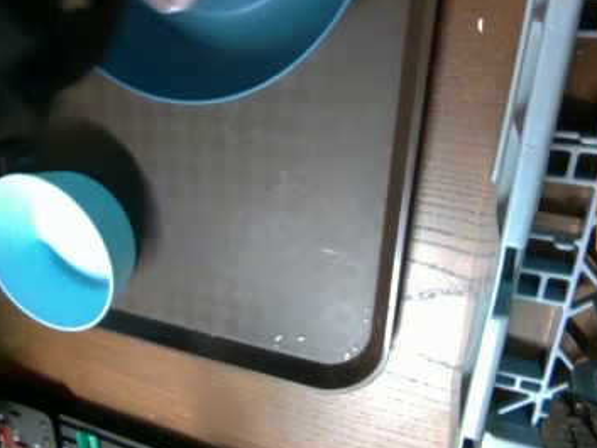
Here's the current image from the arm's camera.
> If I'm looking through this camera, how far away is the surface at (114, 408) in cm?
approx. 48.4 cm
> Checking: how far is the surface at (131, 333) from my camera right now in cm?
approx. 42.0 cm
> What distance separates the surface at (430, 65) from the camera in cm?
approx. 29.0 cm
